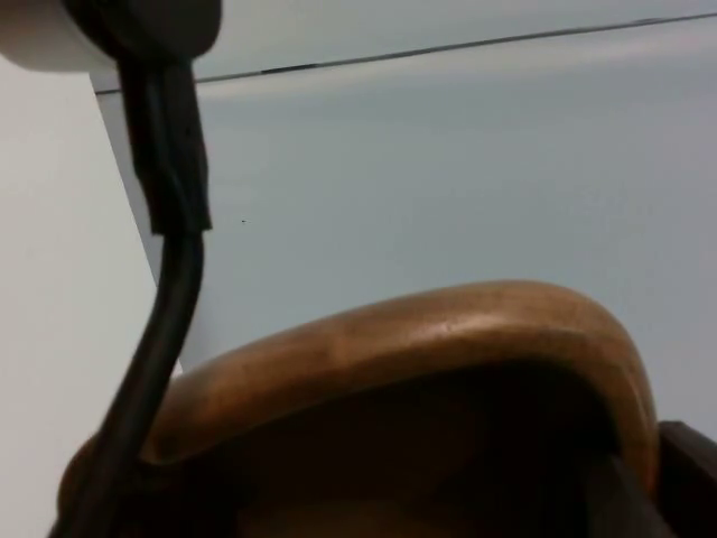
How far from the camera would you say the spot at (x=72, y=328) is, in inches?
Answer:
Roughly 18.9 inches from the viewpoint.
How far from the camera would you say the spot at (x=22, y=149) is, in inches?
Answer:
Roughly 17.4 inches from the viewpoint.
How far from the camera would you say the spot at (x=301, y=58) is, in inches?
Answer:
Roughly 18.6 inches from the viewpoint.
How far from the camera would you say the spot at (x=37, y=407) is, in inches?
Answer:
Roughly 17.7 inches from the viewpoint.
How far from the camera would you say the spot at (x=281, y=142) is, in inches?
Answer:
Roughly 19.9 inches from the viewpoint.
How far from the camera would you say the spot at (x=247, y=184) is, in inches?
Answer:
Roughly 20.9 inches from the viewpoint.
